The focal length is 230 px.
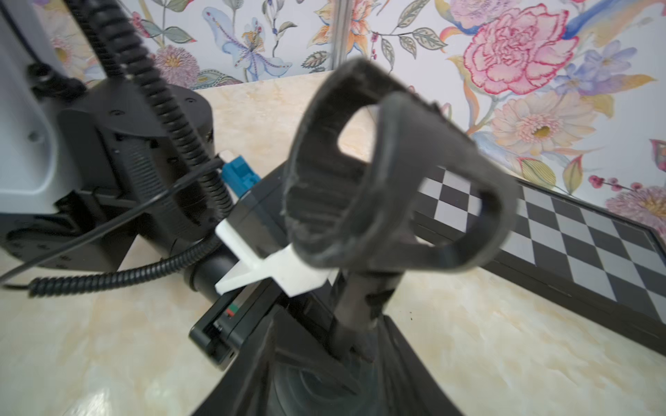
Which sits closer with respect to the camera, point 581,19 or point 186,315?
point 186,315

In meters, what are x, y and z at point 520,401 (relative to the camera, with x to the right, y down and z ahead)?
(0.167, 0.162, 0.199)

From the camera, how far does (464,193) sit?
12.17 inches

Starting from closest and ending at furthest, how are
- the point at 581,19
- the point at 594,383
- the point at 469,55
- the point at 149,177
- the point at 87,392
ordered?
1. the point at 149,177
2. the point at 87,392
3. the point at 594,383
4. the point at 581,19
5. the point at 469,55

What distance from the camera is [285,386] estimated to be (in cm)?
14.4

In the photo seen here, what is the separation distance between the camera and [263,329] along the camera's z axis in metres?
0.08

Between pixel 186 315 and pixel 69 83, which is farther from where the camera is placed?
pixel 186 315

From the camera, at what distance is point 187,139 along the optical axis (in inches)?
3.69

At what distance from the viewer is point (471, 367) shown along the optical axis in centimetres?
21.3

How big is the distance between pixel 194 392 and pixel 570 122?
0.60 m

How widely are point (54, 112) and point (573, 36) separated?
0.58 meters

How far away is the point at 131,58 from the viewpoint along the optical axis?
0.08m

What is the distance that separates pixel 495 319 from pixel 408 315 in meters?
0.09

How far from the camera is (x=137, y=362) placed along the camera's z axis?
18.7 centimetres

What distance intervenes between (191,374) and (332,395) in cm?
12.0

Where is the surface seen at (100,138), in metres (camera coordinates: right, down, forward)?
(-0.116, -0.029, 0.120)

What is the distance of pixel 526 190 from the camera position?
327 millimetres

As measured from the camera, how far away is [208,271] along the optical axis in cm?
15.9

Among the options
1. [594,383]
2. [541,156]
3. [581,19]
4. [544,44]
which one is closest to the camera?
[594,383]

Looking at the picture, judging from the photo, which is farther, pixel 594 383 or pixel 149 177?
pixel 594 383

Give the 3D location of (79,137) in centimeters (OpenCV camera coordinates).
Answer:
(-12.6, -2.9, 12.0)

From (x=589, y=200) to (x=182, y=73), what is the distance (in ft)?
2.69

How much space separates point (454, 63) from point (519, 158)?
21.9cm
